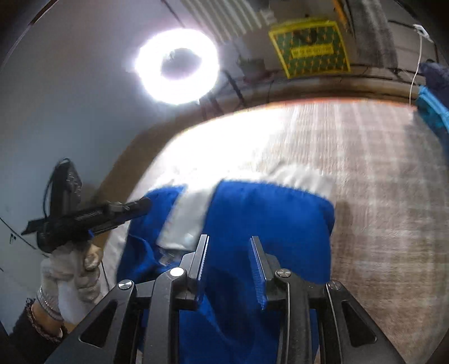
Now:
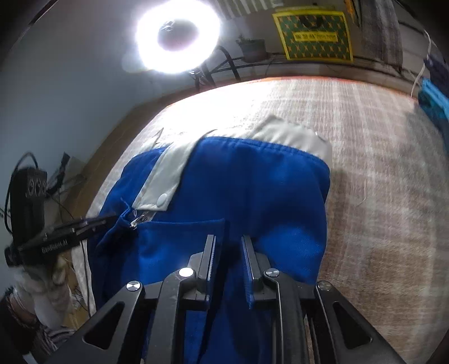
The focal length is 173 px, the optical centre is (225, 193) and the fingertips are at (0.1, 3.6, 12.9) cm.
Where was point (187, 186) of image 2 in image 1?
[209, 226]
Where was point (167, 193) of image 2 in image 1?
[192, 235]
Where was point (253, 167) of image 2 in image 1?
[267, 206]
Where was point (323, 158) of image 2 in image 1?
[328, 197]
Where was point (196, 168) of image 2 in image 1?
[216, 210]
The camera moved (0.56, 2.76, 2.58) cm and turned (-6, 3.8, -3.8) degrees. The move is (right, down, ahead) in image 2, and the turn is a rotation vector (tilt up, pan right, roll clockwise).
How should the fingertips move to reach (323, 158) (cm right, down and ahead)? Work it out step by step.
Match in image 1: (328, 197)
Lens distortion: too large to triangulate
Depth: about 13.0 cm
Right of the camera: about 8.4 cm
Down from the camera: about -3.1 cm
Offset = (right, down, depth) - fingertips = (8.4, -3.1, 13.0) - (0.1, 3.6, 12.9) = (8.3, -6.7, 0.1) cm
Between the fingers? no
